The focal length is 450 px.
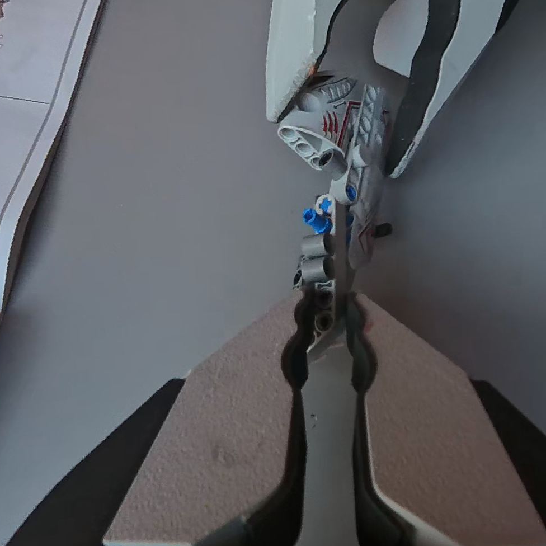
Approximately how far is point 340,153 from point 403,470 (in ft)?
0.401

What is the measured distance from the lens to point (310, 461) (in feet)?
0.510

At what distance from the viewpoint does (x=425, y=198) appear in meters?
0.210

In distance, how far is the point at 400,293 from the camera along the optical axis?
0.614ft

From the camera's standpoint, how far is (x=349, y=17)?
10.21 inches

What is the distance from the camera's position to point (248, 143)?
220mm

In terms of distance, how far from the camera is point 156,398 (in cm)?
9.2

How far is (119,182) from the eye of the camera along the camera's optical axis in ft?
0.680

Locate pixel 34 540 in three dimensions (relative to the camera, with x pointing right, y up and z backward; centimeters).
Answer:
(-3.4, -3.9, -6.5)

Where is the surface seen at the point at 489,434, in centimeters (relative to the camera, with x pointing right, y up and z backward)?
(4.0, -3.0, -7.4)

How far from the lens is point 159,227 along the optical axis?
7.80 inches

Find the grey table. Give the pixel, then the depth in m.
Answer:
(155,126), 0.222 m

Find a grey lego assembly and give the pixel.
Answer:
(354,172)

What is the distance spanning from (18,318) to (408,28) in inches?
7.62
